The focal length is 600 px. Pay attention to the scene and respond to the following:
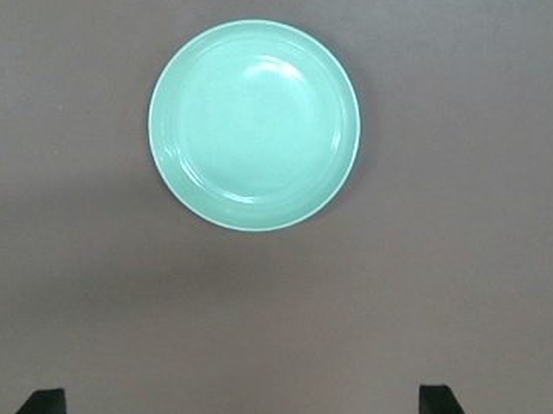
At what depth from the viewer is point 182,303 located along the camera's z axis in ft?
2.045

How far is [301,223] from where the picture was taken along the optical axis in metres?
0.602

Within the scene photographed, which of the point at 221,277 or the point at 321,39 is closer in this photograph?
the point at 321,39

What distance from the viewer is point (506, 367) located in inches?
24.70

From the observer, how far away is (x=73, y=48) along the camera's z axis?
22.46 inches

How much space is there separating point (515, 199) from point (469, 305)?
11.8 centimetres

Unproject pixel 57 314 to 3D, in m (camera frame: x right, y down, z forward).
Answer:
(-0.229, 0.113, 0.630)

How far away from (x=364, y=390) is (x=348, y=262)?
142 millimetres

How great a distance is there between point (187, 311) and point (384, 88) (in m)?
0.302

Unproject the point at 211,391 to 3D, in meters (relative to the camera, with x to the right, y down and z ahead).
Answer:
(-0.069, 0.196, 0.644)

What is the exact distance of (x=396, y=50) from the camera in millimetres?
562

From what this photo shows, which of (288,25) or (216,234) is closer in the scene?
(288,25)

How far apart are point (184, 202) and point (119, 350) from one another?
0.184 metres

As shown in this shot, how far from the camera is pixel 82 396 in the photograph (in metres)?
0.650

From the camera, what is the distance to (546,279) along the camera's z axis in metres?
0.606

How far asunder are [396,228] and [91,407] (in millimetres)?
378

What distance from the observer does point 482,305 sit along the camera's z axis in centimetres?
61.3

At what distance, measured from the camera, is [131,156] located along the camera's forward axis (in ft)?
1.941

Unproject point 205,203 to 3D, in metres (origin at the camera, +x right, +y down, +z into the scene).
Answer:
(-0.069, -0.003, 0.585)

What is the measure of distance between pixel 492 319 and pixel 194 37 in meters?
0.413

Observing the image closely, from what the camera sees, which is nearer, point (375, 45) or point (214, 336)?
point (375, 45)
